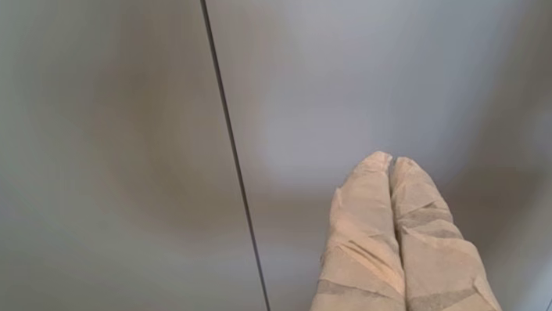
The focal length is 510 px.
If you measured straight from the spot at pixel (525, 161) to the spot at pixel (83, 171) with a ruler, what would you get?

50.7 cm

Is the spot at pixel (55, 275) set back farther from the camera than the spot at pixel (464, 122)? Return a boolean.

True

Give the depth of the spot at pixel (99, 133) relative to the camera.

56.0 cm

I'd like the distance from the camera to the spot at pixel (244, 144).

57.2 cm

Where along the depth axis is the spot at pixel (83, 171), counting from the camera?

59.2 cm

